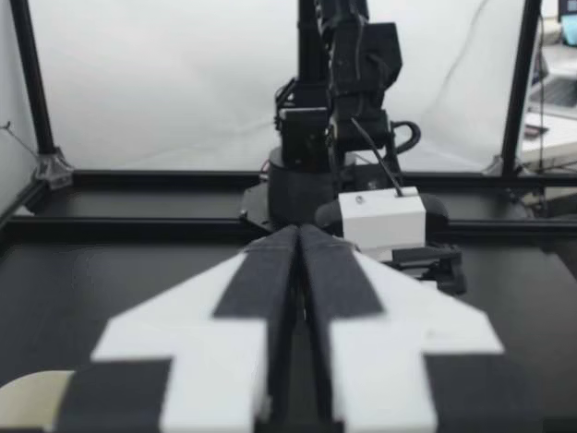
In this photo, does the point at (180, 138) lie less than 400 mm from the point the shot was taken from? Nope.
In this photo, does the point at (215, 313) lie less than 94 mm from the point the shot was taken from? Yep.
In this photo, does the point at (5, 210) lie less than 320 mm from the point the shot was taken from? Nope.
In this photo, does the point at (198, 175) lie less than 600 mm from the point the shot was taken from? Nope.
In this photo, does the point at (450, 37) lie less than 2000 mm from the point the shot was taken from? Yep.
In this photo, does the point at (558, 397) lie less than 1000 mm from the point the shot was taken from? Yep.
